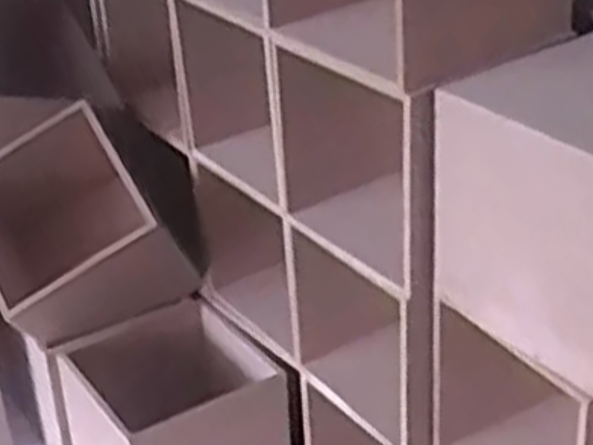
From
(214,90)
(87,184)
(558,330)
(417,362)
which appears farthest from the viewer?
(87,184)

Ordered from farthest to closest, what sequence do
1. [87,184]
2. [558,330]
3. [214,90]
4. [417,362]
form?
[87,184] > [214,90] > [417,362] > [558,330]

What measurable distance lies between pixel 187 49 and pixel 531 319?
298mm

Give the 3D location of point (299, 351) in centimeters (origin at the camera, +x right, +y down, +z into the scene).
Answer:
(0.2, 8.1, 67.6)

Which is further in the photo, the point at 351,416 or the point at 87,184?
the point at 87,184

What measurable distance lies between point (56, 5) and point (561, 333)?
1.577ft

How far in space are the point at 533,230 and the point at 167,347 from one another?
1.186ft

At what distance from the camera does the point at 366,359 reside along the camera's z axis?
27.31 inches

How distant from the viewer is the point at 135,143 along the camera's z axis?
2.503 feet

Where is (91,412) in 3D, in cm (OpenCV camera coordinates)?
(-14.2, 13.1, 74.6)

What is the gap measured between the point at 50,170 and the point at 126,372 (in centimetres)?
15.0

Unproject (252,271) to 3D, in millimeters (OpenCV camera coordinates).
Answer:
(-30, 33, 746)

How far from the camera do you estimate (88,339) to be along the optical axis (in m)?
0.72

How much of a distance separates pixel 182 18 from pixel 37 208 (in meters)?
0.20

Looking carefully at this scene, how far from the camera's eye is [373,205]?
0.63 m

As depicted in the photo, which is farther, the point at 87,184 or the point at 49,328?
the point at 87,184

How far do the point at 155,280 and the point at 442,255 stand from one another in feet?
0.85

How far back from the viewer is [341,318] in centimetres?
67.4

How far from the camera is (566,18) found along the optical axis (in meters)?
0.54

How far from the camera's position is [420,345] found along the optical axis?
1.832 ft

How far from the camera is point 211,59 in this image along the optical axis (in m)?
0.68

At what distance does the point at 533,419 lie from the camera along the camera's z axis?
1.986 ft
